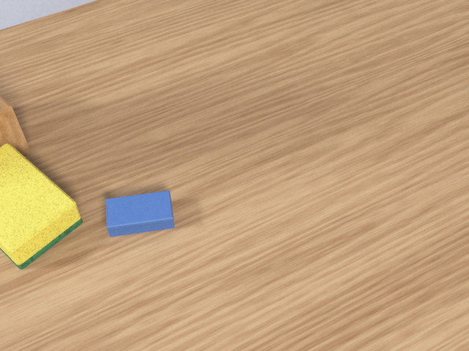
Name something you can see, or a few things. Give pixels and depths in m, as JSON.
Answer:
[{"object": "block", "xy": [139, 213], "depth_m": 0.472}]

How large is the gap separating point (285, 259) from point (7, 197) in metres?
0.219

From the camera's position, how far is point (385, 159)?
20.63 inches

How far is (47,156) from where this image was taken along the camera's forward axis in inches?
20.84

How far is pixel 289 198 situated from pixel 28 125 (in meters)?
0.248

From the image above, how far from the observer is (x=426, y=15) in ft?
2.119

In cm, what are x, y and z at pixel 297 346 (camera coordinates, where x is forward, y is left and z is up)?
(42.0, -4.4, -12.0)

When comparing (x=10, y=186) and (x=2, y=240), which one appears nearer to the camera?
(x=2, y=240)

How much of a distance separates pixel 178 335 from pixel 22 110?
0.272 metres

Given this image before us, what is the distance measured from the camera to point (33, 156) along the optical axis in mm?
529

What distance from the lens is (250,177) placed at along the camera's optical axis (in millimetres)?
513

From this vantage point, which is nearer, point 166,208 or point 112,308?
point 112,308

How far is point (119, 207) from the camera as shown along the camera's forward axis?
47.6 cm

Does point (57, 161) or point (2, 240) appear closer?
point (2, 240)

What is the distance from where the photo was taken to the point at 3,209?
0.459 metres

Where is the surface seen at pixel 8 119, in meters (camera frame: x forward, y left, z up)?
(0.492, 0.184, 0.046)

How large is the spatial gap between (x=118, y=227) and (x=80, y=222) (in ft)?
0.118

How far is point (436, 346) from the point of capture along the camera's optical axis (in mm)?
420
